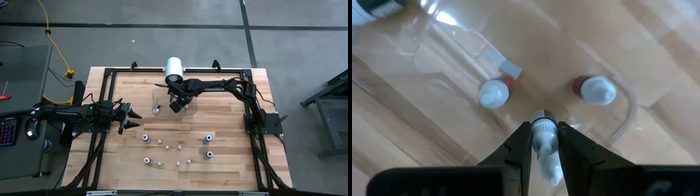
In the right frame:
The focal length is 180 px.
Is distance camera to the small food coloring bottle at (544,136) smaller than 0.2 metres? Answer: Yes.
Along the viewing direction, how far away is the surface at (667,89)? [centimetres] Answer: 14.2 centimetres.
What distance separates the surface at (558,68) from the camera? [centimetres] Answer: 14.4 centimetres.
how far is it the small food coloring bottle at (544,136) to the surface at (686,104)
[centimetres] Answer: 13.1 centimetres.
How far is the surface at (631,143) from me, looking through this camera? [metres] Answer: 0.152 metres.
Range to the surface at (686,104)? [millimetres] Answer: 144 millimetres.
